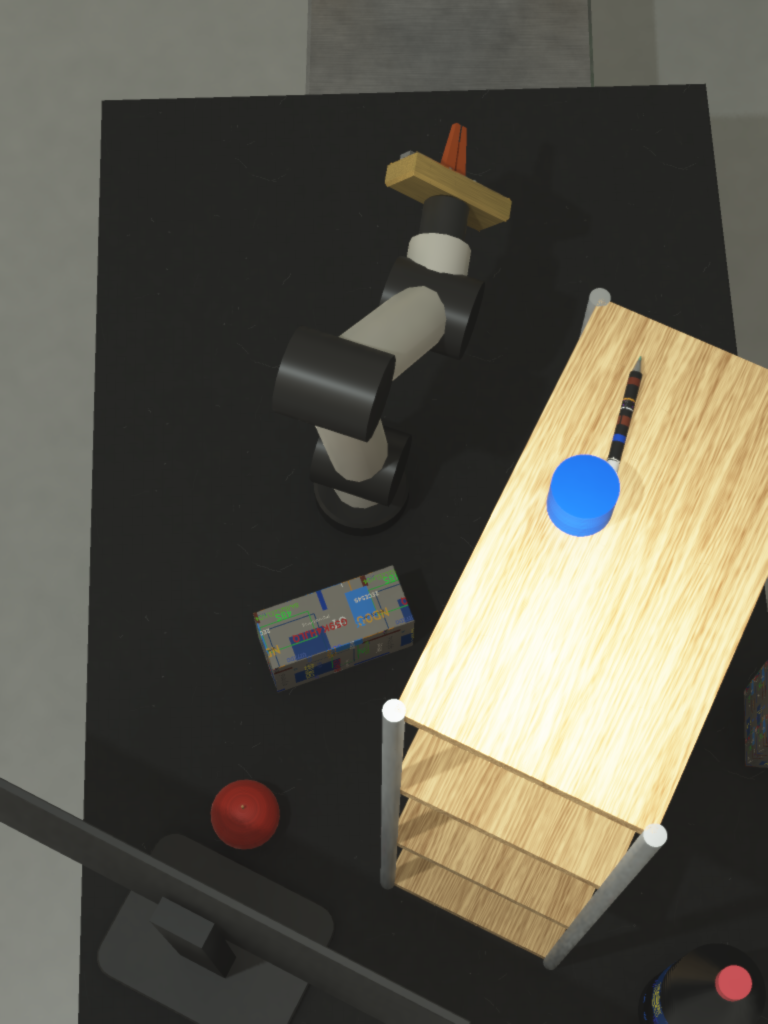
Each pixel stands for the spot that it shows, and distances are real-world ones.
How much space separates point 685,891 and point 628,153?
932 mm

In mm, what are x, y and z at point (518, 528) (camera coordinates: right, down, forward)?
(96, 12, 1252)

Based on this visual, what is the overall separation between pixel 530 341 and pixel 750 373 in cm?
86.2

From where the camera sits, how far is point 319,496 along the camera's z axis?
2036mm

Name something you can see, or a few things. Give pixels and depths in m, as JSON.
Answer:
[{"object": "pen", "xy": [625, 416], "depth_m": 1.272}, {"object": "box", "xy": [335, 628], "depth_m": 1.914}]

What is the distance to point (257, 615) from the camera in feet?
6.29

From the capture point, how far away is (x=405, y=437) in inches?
76.65

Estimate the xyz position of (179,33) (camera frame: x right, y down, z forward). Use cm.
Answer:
(-37.9, -88.6, 324.6)

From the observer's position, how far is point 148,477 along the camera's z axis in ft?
6.83

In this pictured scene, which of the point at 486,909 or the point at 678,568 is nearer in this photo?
the point at 678,568

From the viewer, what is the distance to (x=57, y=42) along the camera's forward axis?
3.24 metres

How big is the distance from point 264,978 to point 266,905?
0.08 meters

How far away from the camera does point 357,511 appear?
2029 millimetres

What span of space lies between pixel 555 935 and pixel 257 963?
1.051 feet

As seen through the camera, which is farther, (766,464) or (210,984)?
(210,984)

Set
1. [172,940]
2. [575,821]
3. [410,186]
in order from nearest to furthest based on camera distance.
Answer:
[575,821]
[172,940]
[410,186]

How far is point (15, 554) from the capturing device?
113.56 inches

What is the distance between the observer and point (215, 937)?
1.67 meters
